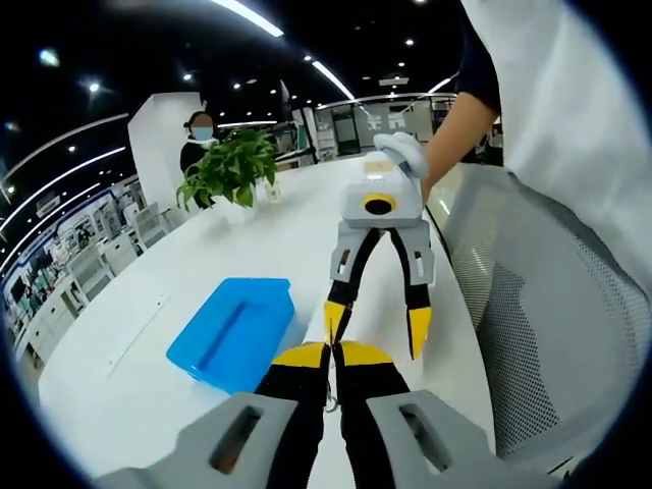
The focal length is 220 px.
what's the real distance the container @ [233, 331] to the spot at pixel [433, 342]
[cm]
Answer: 26.8
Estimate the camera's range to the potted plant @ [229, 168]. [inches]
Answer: 22.4
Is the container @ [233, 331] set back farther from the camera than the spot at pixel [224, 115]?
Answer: Nope
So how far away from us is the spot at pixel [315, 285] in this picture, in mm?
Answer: 345
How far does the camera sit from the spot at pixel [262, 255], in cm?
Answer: 47.7
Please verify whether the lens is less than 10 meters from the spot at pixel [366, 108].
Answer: Yep
